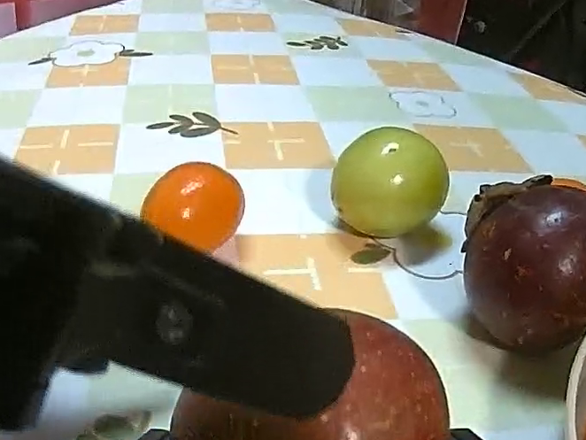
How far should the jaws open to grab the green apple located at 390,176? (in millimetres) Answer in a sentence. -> A gripper closing on the green apple located at 390,176 needs an opening of about 48 millimetres.
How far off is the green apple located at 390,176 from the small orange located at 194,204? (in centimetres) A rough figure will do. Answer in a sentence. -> The actual distance between the small orange located at 194,204 and the green apple located at 390,176 is close to 8 centimetres.
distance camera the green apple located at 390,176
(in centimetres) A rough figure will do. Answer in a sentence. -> In this image, the depth of the green apple located at 390,176 is roughly 26 centimetres.
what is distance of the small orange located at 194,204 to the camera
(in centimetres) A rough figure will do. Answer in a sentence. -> The distance from the camera to the small orange located at 194,204 is 24 centimetres.
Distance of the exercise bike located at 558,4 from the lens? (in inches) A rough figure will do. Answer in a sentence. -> Along the camera's viewing axis, the exercise bike located at 558,4 is 42 inches out.
